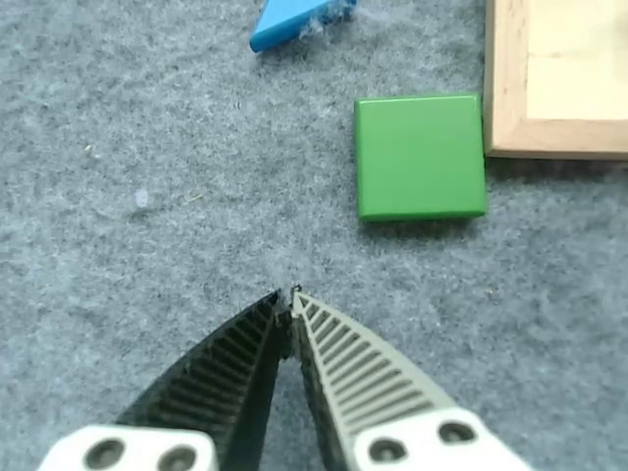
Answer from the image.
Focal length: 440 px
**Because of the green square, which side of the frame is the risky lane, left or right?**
right

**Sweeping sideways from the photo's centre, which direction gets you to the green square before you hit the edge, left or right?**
right

